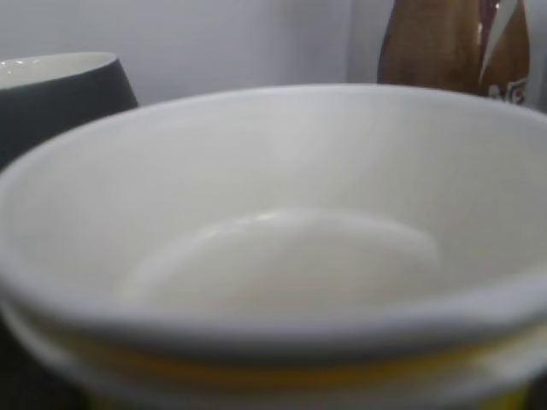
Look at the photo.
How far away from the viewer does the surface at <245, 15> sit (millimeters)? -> 223
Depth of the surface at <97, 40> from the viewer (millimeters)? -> 219
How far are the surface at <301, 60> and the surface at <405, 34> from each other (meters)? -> 0.088
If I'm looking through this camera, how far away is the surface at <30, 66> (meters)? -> 0.174
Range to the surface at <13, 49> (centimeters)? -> 21.6
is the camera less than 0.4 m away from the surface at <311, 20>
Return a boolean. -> true
